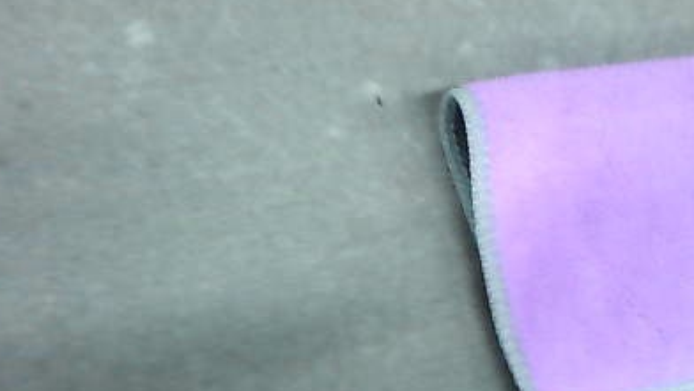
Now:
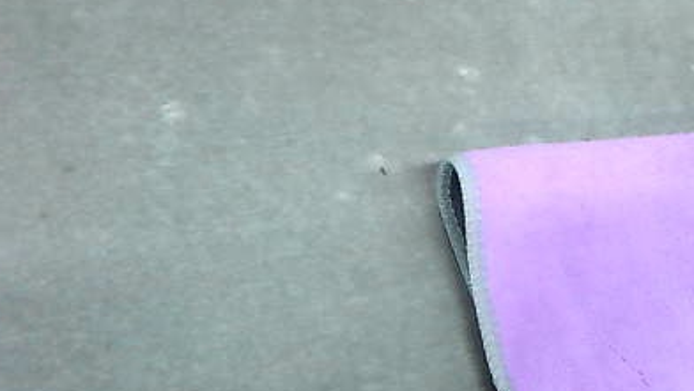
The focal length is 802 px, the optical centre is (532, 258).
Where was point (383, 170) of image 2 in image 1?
[379, 101]
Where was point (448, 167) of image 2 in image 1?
[452, 101]
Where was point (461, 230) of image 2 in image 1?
[466, 173]
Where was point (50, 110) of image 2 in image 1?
[0, 35]
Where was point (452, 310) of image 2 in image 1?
[456, 261]
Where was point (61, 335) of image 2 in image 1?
[28, 299]
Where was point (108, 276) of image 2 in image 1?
[77, 231]
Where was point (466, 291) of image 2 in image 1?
[471, 241]
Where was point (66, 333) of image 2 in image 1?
[33, 296]
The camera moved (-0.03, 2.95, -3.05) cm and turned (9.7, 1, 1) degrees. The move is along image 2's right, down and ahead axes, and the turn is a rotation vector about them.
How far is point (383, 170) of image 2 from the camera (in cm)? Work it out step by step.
Same point in image 1: (379, 101)
Lens distortion: small
Corrected for the turn = (379, 101) rotated by (-9.7, -1, -1) degrees = (366, 241)
Disparity in y = 241 - 170 = 71 px
Pixels from centre = 241 - 258 = -17 px
Depth = (focal length * move down - pixels from centre * move ahead) / disparity = (802 * 2.95 - (-17) * (-3.05)) / 71 = (2365.9 - 51.85) / 71 = 2314.05 / 71 = 32.6 cm
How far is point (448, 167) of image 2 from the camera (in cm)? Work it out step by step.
Same point in image 1: (452, 101)
Lens distortion: small
Corrected for the turn = (452, 101) rotated by (-9.7, -1, -1) degrees = (438, 240)
Disparity in y = 240 - 167 = 73 px
Pixels from centre = 240 - 258 = -18 px
Depth = (focal length * move down - pixels from centre * move ahead) / disparity = (802 * 2.95 - (-18) * (-3.05)) / 73 = (2365.9 - 54.9) / 73 = 2311 / 73 = 31.7 cm
